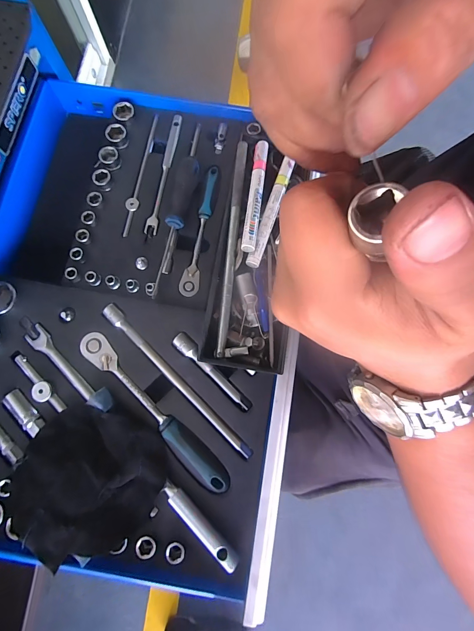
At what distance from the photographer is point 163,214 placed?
0.404 metres

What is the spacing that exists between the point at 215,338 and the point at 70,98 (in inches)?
17.02

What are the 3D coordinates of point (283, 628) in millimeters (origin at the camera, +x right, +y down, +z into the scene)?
(169, 1128, 1087)

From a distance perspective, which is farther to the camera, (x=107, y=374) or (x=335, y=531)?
(x=335, y=531)

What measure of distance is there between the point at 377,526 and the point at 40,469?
1.376m

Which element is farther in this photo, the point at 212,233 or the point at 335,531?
the point at 335,531

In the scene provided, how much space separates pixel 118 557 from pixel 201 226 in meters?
0.387

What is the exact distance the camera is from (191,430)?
353mm

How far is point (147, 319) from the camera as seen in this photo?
0.377 meters

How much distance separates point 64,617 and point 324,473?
4.230ft

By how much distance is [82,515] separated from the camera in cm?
31.5

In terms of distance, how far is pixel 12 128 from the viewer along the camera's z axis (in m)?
0.378

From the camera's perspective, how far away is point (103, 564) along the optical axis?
303 mm

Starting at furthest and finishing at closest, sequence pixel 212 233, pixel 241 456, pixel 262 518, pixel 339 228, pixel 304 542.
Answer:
pixel 304 542 → pixel 212 233 → pixel 241 456 → pixel 262 518 → pixel 339 228

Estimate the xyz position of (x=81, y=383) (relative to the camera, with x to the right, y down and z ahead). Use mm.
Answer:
(-183, 80, 356)

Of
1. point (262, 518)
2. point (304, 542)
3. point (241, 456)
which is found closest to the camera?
point (262, 518)

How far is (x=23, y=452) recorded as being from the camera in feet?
1.115

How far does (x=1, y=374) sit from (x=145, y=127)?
380 mm

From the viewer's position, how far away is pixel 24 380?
1.177ft

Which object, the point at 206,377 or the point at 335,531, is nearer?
the point at 206,377

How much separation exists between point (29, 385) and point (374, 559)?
4.743ft

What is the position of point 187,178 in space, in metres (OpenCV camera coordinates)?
(-0.066, -0.182, 0.400)

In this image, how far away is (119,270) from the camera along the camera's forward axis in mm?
391
